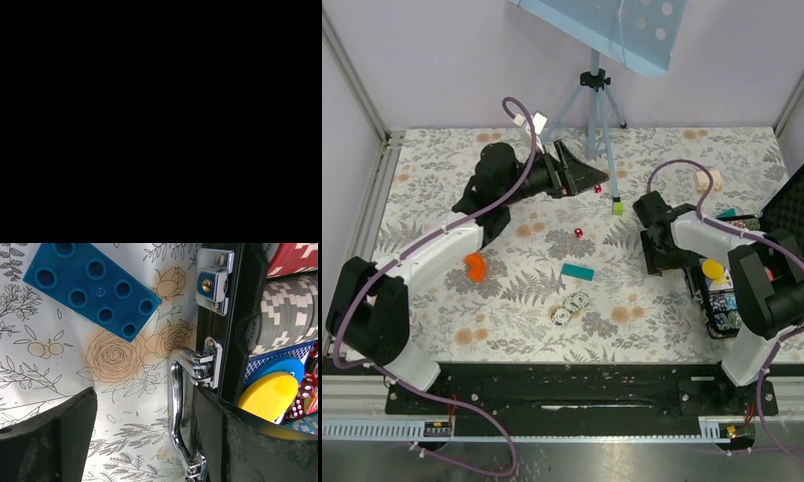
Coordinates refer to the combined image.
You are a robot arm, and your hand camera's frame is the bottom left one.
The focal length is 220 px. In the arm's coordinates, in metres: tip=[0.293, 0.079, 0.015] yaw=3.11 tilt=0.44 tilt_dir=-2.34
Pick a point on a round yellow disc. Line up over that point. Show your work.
Round yellow disc: pixel (268, 397)
Going straight down, the gripper lands at: (140, 380)
Gap right in the picture ~ 0.080 m
Gap up in the picture ~ -0.002 m
Picture right, in the arm's axes = (cos(yaw), sin(yaw)) = (cos(3.11), sin(3.11)) = (-1.000, 0.032)
Picture up, in the arm's axes = (-sin(yaw), cos(yaw)) = (-0.032, -1.000)
Move = gap right * picture right + gap up * picture up = 0.080 * (-1.000, 0.032) + (-0.002) * (-0.032, -1.000) = (-0.080, 0.005) m
New position = tip + move = (0.293, 0.079) + (-0.080, 0.005) = (0.213, 0.084) m
Distance to move = sqrt((-0.080)**2 + 0.005**2) = 0.080 m
Lined up already (within 0.02 m)? 0.080 >= 0.02, so no
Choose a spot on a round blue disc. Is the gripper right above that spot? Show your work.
Round blue disc: pixel (277, 368)
Going straight down, the gripper lands at: (140, 380)
Gap right in the picture ~ 0.086 m
Gap up in the picture ~ 0.017 m
Picture right, in the arm's axes = (cos(yaw), sin(yaw)) = (cos(3.11), sin(3.11)) = (-1.000, 0.032)
Picture up, in the arm's axes = (-sin(yaw), cos(yaw)) = (-0.032, -1.000)
Move = gap right * picture right + gap up * picture up = 0.086 * (-1.000, 0.032) + 0.017 * (-0.032, -1.000) = (-0.087, -0.014) m
New position = tip + move = (0.293, 0.079) + (-0.087, -0.014) = (0.206, 0.065) m
Distance to move = sqrt((-0.087)**2 + (-0.014)**2) = 0.088 m
Lined up (within 0.02 m)? 0.088 >= 0.02, so no
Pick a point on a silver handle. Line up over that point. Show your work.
Silver handle: pixel (178, 407)
Going straight down, the gripper lands at: (140, 380)
Gap right in the picture ~ 0.030 m
Gap up in the picture ~ -0.028 m
Picture right, in the arm's axes = (cos(yaw), sin(yaw)) = (cos(3.11), sin(3.11)) = (-1.000, 0.032)
Picture up, in the arm's axes = (-sin(yaw), cos(yaw)) = (-0.032, -1.000)
Move = gap right * picture right + gap up * picture up = 0.030 * (-1.000, 0.032) + (-0.028) * (-0.032, -1.000) = (-0.029, 0.029) m
New position = tip + move = (0.293, 0.079) + (-0.029, 0.029) = (0.264, 0.108) m
Distance to move = sqrt((-0.029)**2 + 0.029**2) = 0.041 m
Lined up already (within 0.02 m)? 0.041 >= 0.02, so no
